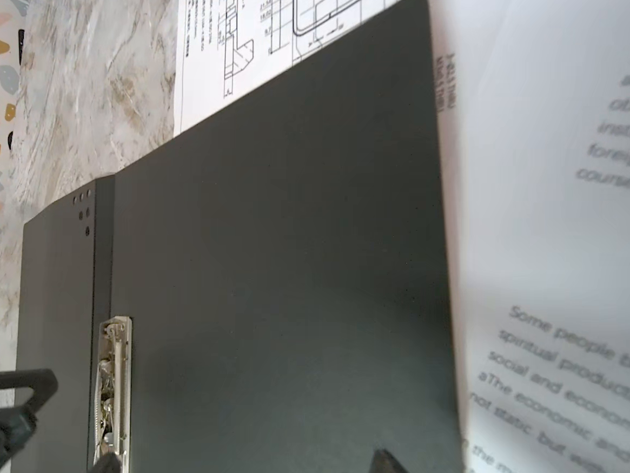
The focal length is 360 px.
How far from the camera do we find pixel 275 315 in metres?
0.157

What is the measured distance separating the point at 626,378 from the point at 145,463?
8.89 inches

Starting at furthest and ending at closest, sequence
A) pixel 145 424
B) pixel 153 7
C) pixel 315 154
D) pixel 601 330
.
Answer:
pixel 153 7 → pixel 145 424 → pixel 315 154 → pixel 601 330

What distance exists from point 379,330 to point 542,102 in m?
0.077

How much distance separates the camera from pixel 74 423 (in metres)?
0.257

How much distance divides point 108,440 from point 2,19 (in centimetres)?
62.5

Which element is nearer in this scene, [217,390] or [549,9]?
[549,9]

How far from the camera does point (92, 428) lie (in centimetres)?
24.0

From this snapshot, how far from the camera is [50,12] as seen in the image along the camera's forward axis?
0.406m

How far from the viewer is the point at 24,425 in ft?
0.517

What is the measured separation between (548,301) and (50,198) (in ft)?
1.400

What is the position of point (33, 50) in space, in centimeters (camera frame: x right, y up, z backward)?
(-37.7, 23.5, -43.9)

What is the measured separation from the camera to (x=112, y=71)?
286 millimetres

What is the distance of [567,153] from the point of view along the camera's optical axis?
0.111m

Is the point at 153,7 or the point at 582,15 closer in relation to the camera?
the point at 582,15

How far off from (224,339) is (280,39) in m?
0.138

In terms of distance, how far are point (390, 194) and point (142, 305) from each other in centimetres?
17.1

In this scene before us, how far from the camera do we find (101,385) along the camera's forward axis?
0.232 meters

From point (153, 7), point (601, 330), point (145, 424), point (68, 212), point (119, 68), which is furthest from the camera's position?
point (68, 212)

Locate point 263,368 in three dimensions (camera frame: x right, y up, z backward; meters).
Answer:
(-0.024, -0.055, -0.157)

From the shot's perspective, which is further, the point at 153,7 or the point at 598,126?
the point at 153,7

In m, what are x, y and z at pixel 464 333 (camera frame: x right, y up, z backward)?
(0.043, -0.028, -0.118)

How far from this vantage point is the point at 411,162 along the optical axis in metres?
0.132
